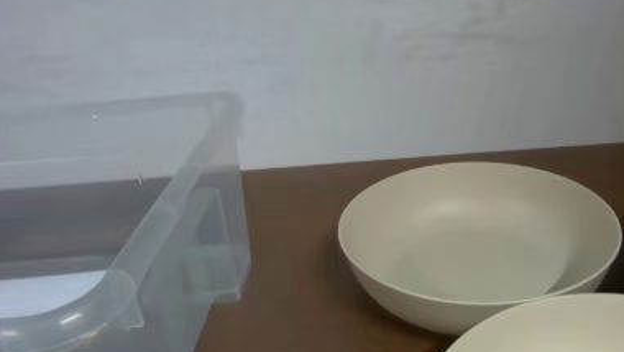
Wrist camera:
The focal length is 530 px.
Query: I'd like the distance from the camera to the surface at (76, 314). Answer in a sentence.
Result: Seen from the camera, the surface at (76, 314) lies at a depth of 21.5 cm.
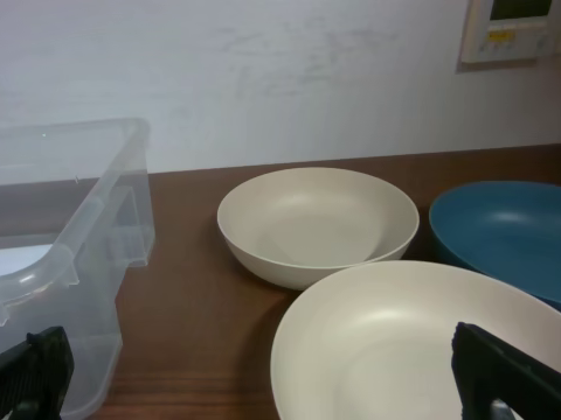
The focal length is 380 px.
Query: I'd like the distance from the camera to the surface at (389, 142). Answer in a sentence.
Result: Seen from the camera, the surface at (389, 142) lies at a depth of 63.3 cm.
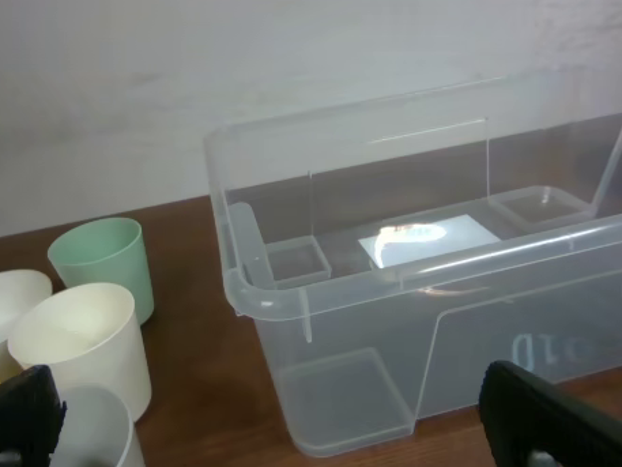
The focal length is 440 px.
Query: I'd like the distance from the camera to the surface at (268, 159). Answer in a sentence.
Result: Seen from the camera, the surface at (268, 159) lies at a depth of 42.0 cm.
